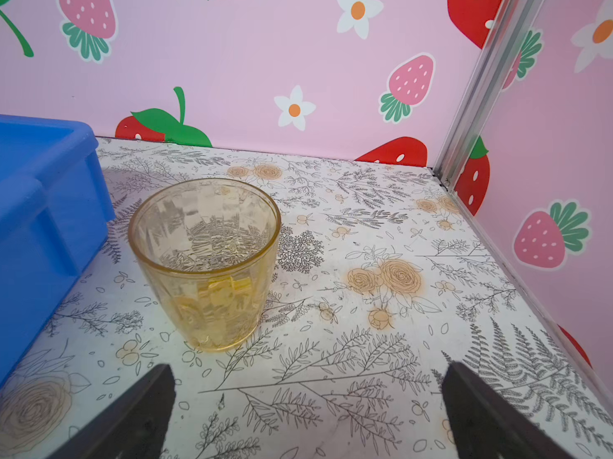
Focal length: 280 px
I need to know which of pixel (371,443) and pixel (101,84) is farther from the camera.
Options: pixel (101,84) | pixel (371,443)
-> pixel (101,84)
I want to know how far pixel (306,224) is from the camera.
Options: 31.6 cm | 125.5 cm | 50.1 cm | 79.3 cm
-> 31.6 cm
Looking at this photo, what's the depth of pixel (588,344)?
Options: 111.5 cm | 43.4 cm | 27.1 cm | 69.6 cm
-> 27.1 cm
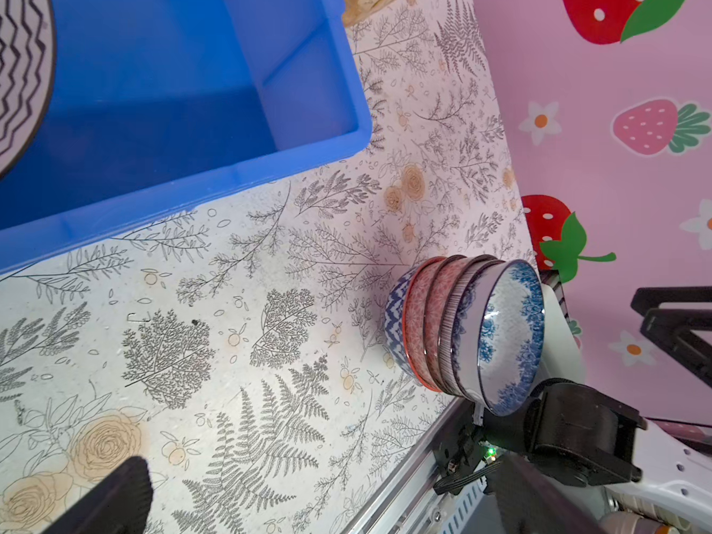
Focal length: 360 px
I need to know which of pixel (406,393) and pixel (678,87) is farther from the camera.
Options: pixel (406,393) | pixel (678,87)
-> pixel (678,87)
I want to know how far pixel (681,263) is from the camera.
Options: 54.7 cm | 18.2 cm | 31.5 cm | 95.0 cm
-> 54.7 cm
Looking at this photo, what's the depth of pixel (396,224)?
Options: 18.9 cm | 39.7 cm | 9.0 cm | 4.3 cm
-> 39.7 cm
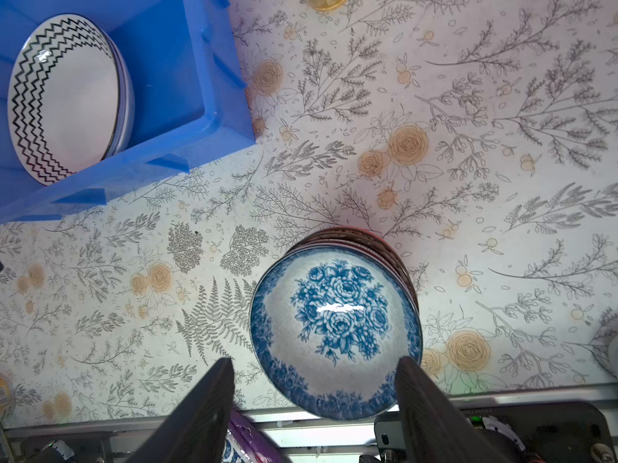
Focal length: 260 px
I need to know which of pixel (241,315) and pixel (438,64) is farther from the camera.
Options: pixel (438,64) | pixel (241,315)
-> pixel (241,315)
I want to know how far pixel (322,393) is from the camera.
Options: 19.8 cm | 9.1 cm | 43.0 cm
-> 19.8 cm
Looking at this photo, what's the depth of pixel (355,113)?
Options: 28.1 cm | 44.1 cm
-> 28.1 cm
